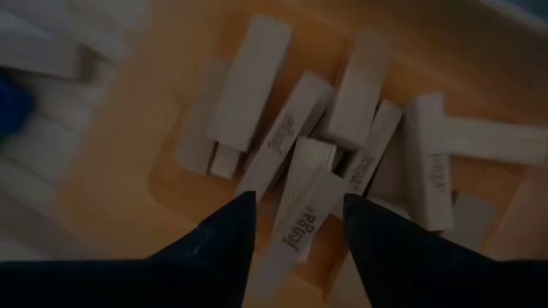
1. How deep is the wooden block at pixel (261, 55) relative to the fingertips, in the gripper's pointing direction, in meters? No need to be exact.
0.07 m
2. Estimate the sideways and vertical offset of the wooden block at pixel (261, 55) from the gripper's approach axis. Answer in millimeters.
Left by 19 mm / up by 54 mm
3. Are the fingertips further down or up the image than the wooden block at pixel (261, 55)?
Down
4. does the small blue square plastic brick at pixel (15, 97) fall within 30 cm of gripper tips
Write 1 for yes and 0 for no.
1
